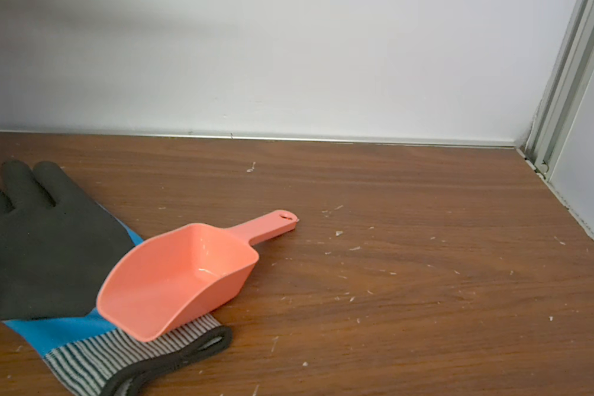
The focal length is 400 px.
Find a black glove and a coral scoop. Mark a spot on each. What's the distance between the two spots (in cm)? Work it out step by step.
Black glove: at (8, 249), depth ≈ 26.6 cm
Coral scoop: at (180, 280), depth ≈ 25.1 cm
Gap in the image plane ≈ 12.3 cm
Depth gap = 26.6 − 25.1 = 1.5 cm
Total distance = √(gap in the image plane² + depth gap²) = √(12.3² + 1.5²) = 12.4 cm
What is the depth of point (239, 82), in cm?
43.5
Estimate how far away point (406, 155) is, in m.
0.47
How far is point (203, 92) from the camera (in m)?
0.44
